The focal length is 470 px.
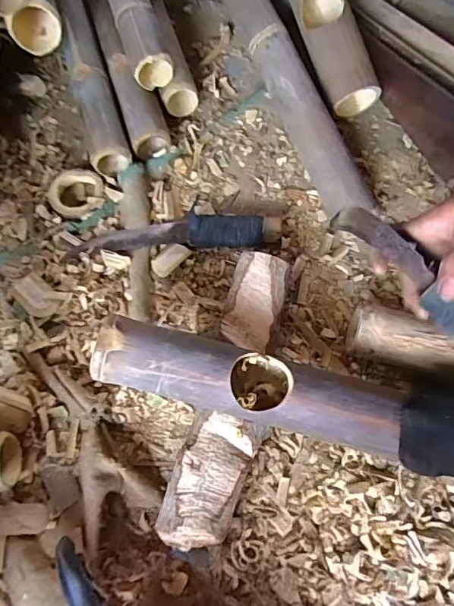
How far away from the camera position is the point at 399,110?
720mm

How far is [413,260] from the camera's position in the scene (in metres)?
0.439

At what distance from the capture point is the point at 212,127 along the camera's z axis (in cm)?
72.1

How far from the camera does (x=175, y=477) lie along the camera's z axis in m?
0.491

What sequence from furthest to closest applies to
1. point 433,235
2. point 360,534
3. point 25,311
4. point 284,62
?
point 284,62 → point 25,311 → point 360,534 → point 433,235

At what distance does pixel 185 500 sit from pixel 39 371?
240 mm

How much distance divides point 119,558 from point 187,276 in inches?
13.21

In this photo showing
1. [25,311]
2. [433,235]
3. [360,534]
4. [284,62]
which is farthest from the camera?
[284,62]

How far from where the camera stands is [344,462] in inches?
21.25

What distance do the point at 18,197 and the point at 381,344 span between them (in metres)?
0.529

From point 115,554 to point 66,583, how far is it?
0.056 meters

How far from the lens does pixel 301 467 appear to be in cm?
53.8

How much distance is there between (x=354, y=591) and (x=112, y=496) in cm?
27.7

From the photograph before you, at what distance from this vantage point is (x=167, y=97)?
2.280 feet

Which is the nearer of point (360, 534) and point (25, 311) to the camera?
point (360, 534)

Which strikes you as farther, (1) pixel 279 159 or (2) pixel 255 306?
(1) pixel 279 159

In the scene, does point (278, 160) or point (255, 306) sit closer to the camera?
point (255, 306)

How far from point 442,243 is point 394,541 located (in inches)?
12.62

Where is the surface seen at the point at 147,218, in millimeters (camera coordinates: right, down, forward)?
(-111, -118, 657)

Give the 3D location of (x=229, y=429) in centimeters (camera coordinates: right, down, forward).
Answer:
(0.3, 13.6, 50.6)

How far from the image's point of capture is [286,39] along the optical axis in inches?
26.19

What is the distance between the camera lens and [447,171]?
0.678 meters

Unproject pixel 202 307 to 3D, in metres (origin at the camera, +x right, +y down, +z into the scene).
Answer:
(-0.032, 0.006, 0.611)
